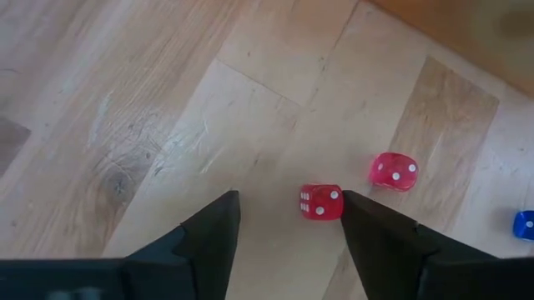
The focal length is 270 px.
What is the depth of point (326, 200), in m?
0.104
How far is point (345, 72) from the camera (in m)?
0.123
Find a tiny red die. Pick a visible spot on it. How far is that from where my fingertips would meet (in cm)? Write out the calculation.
Where the fingertips would meet: at (293, 199), depth ≈ 11.0 cm
Tiny red die: at (321, 196), depth ≈ 10.4 cm
Ahead = object depth − fingertip depth = 10.4 − 11.0 = -0.6 cm
Right of the fingertips ≈ 1.0 cm
Down from the fingertips ≈ -0.2 cm
Distance = √(ahead² + right² + down²) = √((-0.6)² + 1.0² + (-0.2)²) = 1.2 cm
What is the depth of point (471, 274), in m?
0.048
